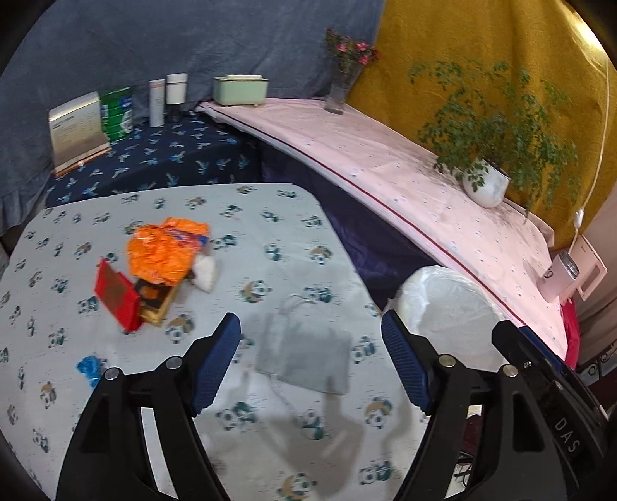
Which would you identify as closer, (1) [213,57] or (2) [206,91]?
(1) [213,57]

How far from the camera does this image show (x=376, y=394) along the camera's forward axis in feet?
0.719

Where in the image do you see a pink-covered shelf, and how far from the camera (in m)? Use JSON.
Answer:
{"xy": [386, 165], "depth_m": 0.602}

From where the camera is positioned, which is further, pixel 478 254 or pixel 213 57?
pixel 213 57

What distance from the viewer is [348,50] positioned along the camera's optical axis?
2.459ft

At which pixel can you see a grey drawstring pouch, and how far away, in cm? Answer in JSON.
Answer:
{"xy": [309, 355], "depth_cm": 24.1}

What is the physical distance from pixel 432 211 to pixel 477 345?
0.306 metres

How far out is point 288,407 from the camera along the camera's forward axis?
196 mm

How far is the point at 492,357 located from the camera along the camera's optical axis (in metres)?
0.297

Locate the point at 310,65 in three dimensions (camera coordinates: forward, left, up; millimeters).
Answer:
(914, -9, 914)

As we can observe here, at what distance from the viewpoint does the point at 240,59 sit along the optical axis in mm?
728

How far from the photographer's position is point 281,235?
36.6 centimetres

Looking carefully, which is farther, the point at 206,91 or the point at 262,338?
the point at 206,91

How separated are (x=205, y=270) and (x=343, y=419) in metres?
0.221

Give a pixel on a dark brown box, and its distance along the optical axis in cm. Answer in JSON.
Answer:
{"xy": [156, 303], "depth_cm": 22.6}

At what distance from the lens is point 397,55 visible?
747mm

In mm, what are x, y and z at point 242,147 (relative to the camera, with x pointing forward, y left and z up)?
(718, 219, 343)

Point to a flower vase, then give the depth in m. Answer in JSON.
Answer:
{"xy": [341, 88], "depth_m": 0.928}

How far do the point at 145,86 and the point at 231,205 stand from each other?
73.9cm

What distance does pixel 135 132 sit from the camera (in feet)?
2.068

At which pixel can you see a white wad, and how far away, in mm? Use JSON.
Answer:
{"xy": [206, 272], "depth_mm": 255}

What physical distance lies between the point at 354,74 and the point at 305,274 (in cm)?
107.0

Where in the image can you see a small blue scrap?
[90,368]
